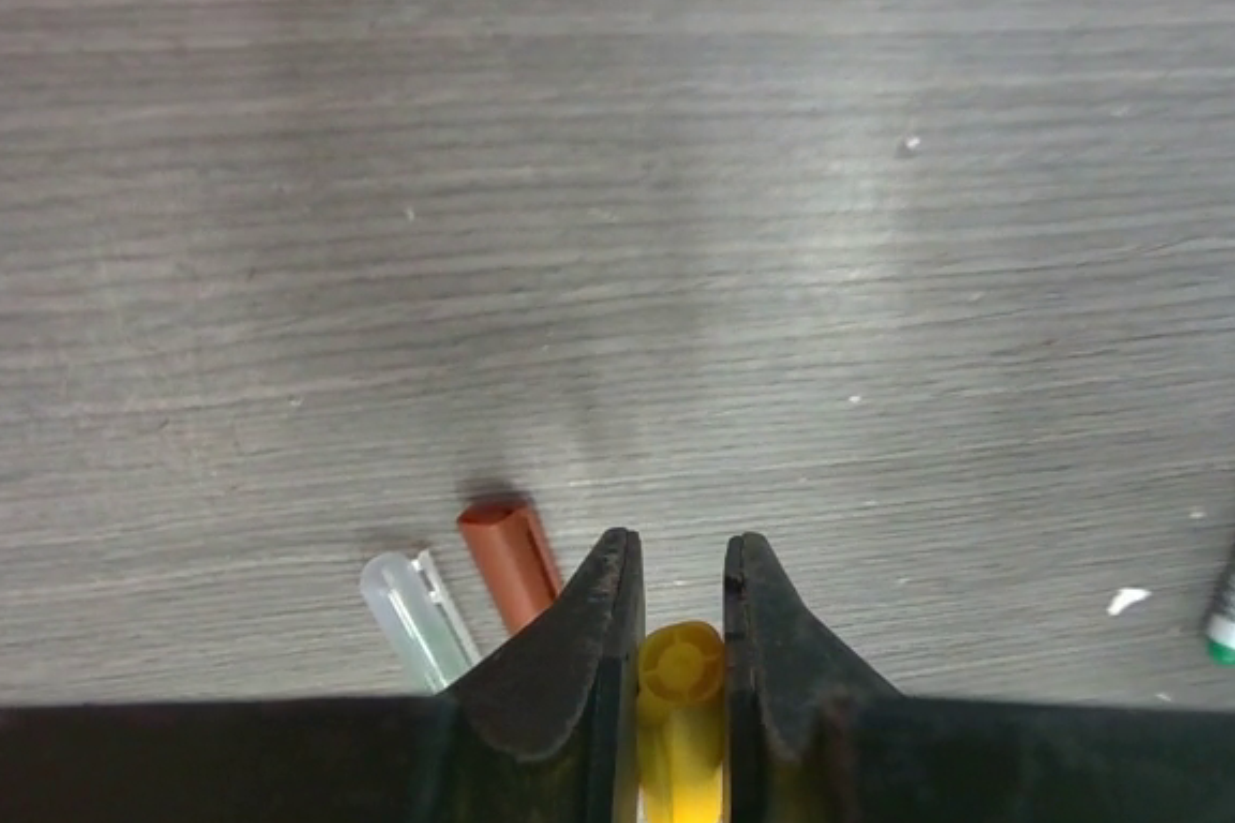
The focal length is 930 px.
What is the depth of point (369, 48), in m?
0.156
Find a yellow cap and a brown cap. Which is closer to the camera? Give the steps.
Yellow cap: at (680, 736), depth ≈ 11.5 cm
Brown cap: at (504, 534), depth ≈ 18.3 cm
Comparison: 11.5 < 18.3
Answer: yellow cap
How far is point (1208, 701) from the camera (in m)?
0.253
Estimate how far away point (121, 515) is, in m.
0.179
